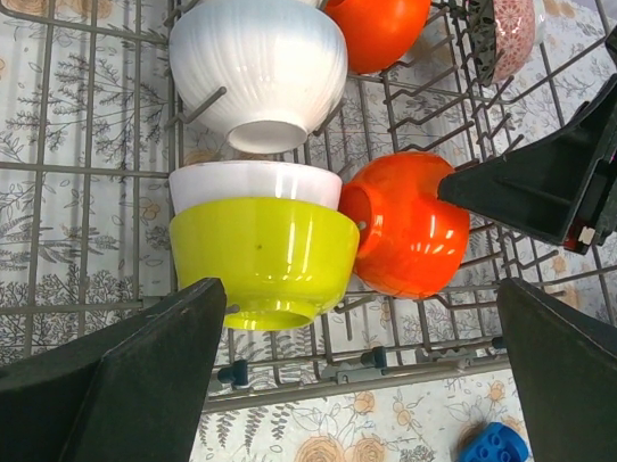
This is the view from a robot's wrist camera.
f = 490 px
Q1. Is the white bowl at (256, 43) down or up from the yellow-green bowl at (270, 244) as it appears in the image?
A1. Up

Q2. Can you tell if your hand is to the left of the yellow-green bowl at (270, 244)? Reply YES or NO.
A2. NO

Q3. Would the gripper be moving toward the white bowl at (256, 43) if it traveled left? Reply YES or NO.
A3. YES

Q4. From the camera's view, to reach the yellow-green bowl at (270, 244), which way must the orange bowl at (377, 7) travel horizontally?
A4. Left

